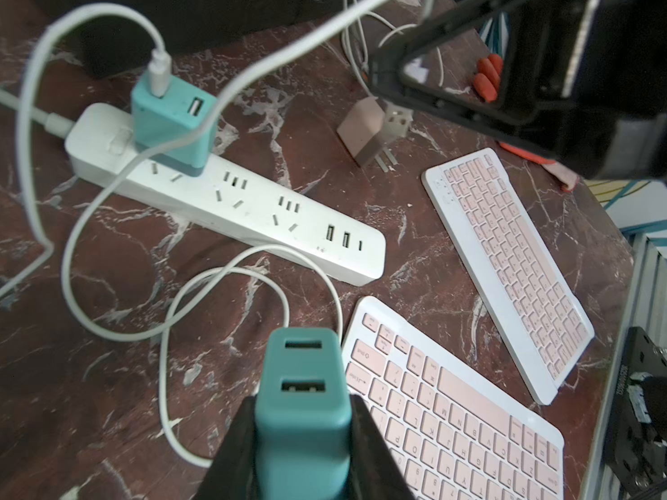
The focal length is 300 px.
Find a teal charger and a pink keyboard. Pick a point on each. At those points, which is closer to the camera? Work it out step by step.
Teal charger: at (303, 399), depth ≈ 8.1 cm
Pink keyboard: at (538, 314), depth ≈ 33.2 cm
Comparison: 8.1 < 33.2
Answer: teal charger
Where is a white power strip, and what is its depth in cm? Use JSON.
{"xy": [228, 200], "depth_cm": 20.3}
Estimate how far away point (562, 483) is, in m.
0.273
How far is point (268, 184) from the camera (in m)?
0.219
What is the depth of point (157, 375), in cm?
17.7
